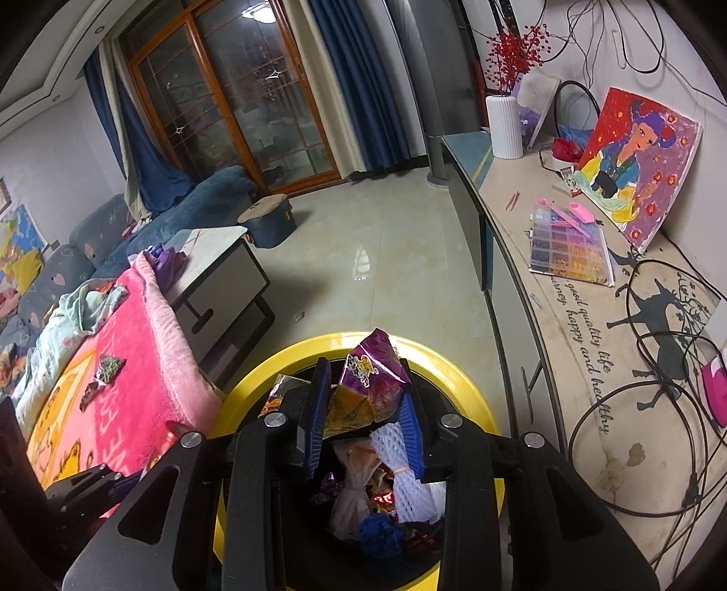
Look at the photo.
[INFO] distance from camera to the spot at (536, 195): 502 mm
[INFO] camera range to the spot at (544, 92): 562 mm
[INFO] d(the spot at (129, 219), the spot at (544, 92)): 3447 mm
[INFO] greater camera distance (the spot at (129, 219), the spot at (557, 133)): the spot at (129, 219)
